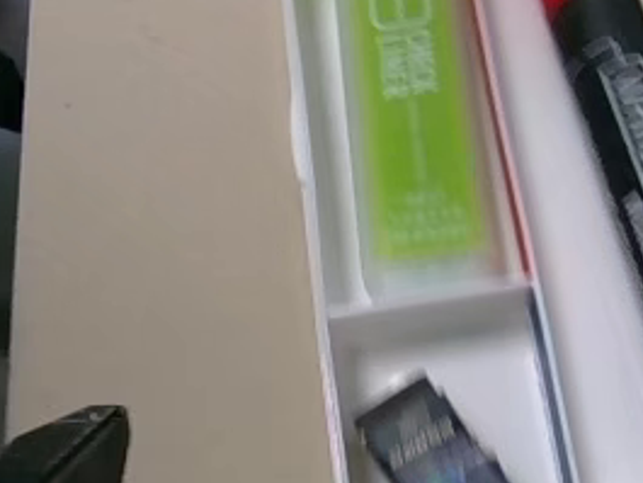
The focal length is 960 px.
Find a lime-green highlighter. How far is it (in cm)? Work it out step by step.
Location: (411, 95)
Opposite edges: (344, 60), (472, 47)
Size in the image = √((472 − 344)² + (60 − 47)²) = 129 px
Real size ≈ 2.5 cm
Depth = focal length × real size / size in the image = 960 × 2.5 / 129 = 18.6 cm
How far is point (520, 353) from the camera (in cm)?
17.1
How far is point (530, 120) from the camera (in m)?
0.186
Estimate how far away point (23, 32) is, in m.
1.231
